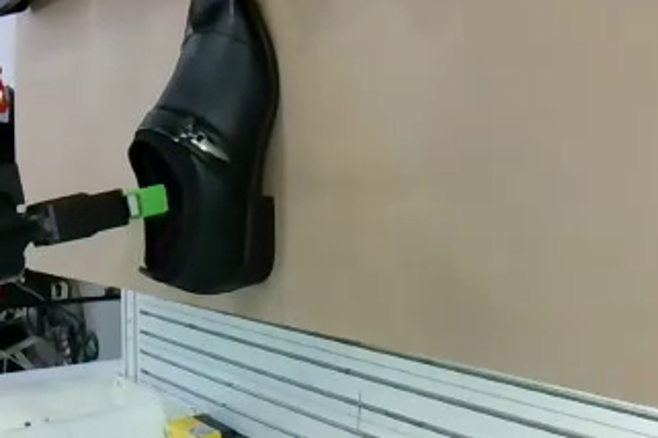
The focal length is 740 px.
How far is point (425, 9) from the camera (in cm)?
44.8
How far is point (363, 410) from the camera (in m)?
0.735
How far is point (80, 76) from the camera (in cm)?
86.5
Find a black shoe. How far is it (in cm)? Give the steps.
Pixel: (201, 144)
Opposite edges: (140, 128), (270, 131)
Size in the image = sqrt((270 - 140)^2 + (131 - 128)^2) = 130 px
Physical size ≈ 10.2 cm
Depth = focal length * physical size / size in the image = 740 * 10.2 / 130 = 58.1 cm
